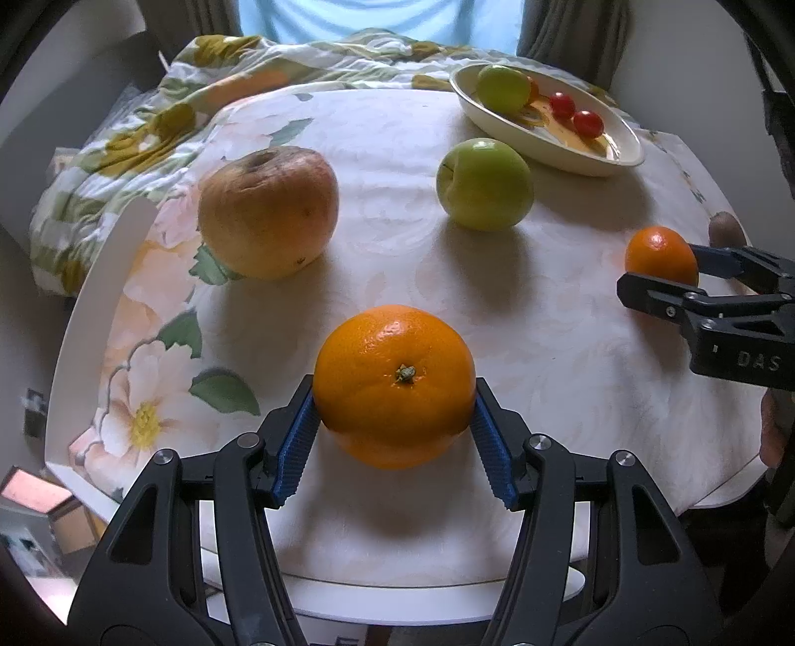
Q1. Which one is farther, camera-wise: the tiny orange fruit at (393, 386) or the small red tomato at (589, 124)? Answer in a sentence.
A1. Checking the tiny orange fruit at (393, 386) against the small red tomato at (589, 124), the farther from the camera turns out to be the small red tomato.

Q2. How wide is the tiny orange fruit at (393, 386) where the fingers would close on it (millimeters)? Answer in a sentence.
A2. A grasp on the tiny orange fruit at (393, 386) requires a jaw opening of about 53 mm.

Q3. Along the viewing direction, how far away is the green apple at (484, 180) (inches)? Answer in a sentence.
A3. Seen from the camera, the green apple at (484, 180) lies at a depth of 5.3 in.

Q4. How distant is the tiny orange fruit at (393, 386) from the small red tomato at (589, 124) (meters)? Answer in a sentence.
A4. The 3D distance between the small red tomato at (589, 124) and the tiny orange fruit at (393, 386) comes to 0.302 m.

